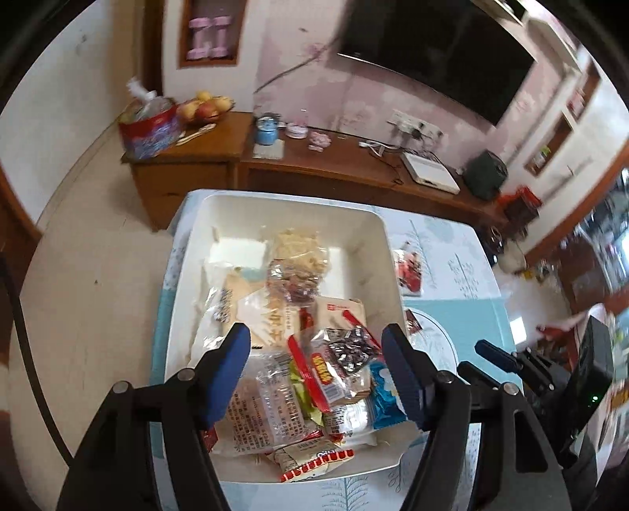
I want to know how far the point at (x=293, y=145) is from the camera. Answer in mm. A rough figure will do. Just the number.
1038

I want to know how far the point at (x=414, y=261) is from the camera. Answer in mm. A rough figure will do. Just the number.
342

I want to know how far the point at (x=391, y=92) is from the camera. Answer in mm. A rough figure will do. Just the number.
981

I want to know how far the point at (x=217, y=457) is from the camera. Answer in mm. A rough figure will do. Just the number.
185

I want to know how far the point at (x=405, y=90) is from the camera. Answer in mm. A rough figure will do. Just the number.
963

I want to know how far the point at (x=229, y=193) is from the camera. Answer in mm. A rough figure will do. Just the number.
288

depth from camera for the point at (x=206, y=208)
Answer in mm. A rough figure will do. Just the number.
280

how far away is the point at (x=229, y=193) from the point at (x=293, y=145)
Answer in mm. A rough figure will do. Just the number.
889

